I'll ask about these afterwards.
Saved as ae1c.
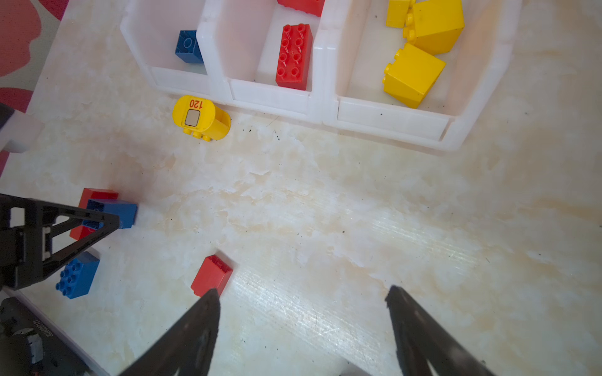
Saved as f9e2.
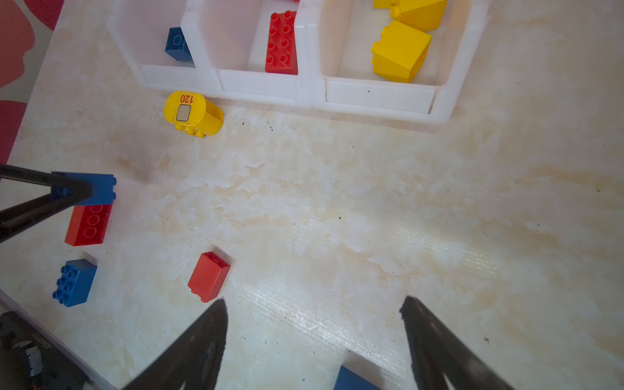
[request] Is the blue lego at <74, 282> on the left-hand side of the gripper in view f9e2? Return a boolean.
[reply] true
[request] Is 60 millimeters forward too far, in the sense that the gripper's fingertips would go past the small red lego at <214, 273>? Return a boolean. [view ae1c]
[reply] false
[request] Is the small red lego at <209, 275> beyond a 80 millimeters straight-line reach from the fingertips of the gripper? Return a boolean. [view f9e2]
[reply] true
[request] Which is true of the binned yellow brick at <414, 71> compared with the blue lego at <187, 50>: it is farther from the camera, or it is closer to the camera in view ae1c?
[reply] closer
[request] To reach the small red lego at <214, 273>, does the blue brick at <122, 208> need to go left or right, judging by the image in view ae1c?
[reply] right
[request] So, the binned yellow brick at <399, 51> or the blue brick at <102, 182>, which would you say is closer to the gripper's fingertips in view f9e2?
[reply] binned yellow brick
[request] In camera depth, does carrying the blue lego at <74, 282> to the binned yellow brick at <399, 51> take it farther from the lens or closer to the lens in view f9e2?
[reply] closer
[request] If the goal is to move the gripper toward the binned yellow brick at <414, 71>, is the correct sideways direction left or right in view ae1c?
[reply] right
